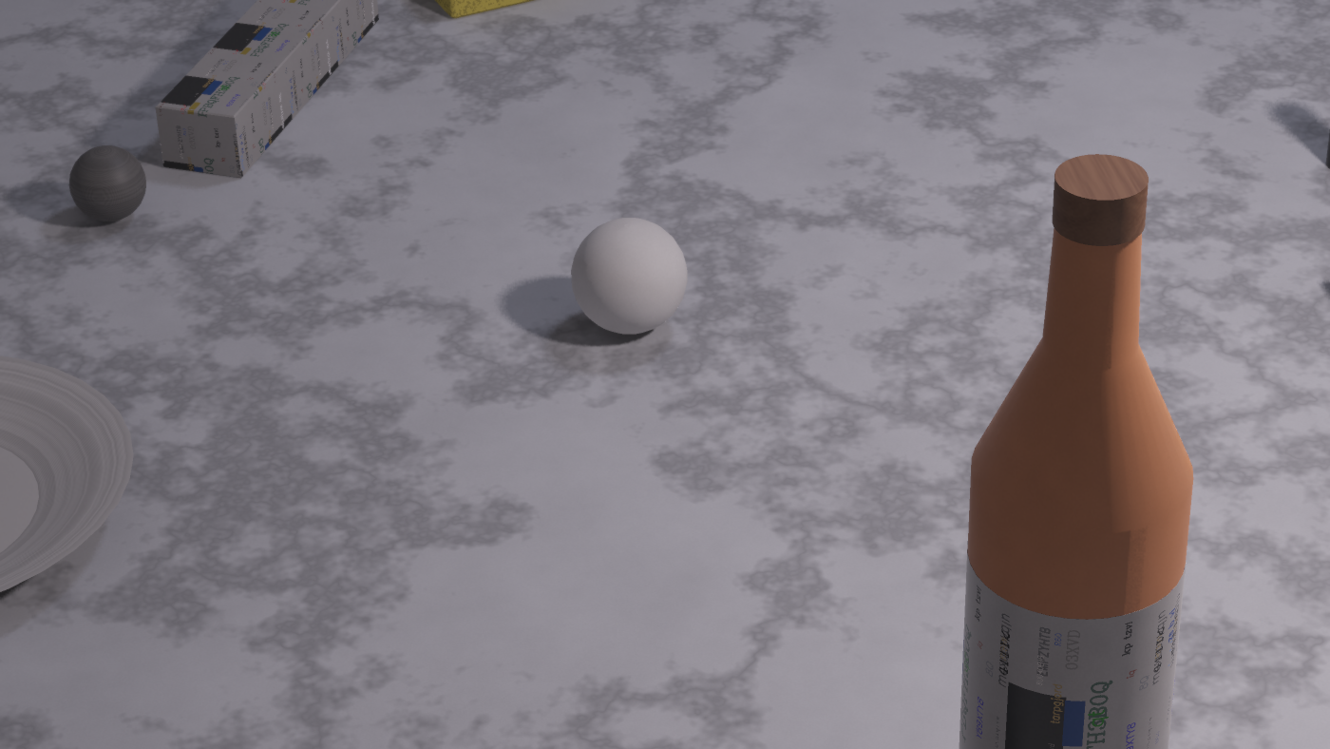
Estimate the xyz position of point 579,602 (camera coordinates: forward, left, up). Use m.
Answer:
(1.239, 0.037, -0.098)

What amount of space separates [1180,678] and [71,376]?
53.4 cm

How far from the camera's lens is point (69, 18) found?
5.649 feet

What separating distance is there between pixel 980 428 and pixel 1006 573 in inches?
14.16

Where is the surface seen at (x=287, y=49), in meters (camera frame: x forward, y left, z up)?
(1.597, 0.209, 0.180)

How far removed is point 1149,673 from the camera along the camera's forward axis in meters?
1.005

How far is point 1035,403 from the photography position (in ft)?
3.160

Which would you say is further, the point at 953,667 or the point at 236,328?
the point at 236,328

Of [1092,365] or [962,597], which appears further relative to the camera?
[962,597]

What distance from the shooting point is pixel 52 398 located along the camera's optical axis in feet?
4.433

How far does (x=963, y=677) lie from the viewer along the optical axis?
104.1 cm

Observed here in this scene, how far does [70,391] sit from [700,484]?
0.300 m

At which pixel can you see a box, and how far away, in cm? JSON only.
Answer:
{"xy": [256, 82], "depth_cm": 156.6}

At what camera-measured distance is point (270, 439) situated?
134.8cm

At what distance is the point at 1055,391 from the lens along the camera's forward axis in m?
0.957

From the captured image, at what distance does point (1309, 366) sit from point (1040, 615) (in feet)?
1.444

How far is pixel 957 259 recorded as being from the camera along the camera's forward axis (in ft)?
4.812

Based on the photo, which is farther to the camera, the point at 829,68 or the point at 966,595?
the point at 829,68
